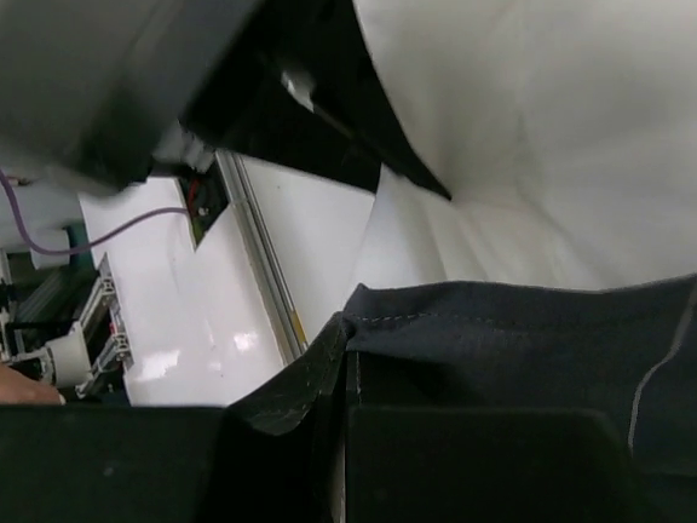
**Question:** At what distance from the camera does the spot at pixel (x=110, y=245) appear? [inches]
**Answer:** approximately 37.4in

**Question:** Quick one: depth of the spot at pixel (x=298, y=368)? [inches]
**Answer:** approximately 3.9in

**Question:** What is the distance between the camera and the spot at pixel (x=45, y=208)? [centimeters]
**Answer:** approximately 280.3cm

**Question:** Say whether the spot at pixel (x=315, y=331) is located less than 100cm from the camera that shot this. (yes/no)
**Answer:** yes

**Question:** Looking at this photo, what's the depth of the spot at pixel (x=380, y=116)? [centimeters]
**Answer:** approximately 15.3cm

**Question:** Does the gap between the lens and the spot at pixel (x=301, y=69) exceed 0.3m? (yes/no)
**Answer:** no

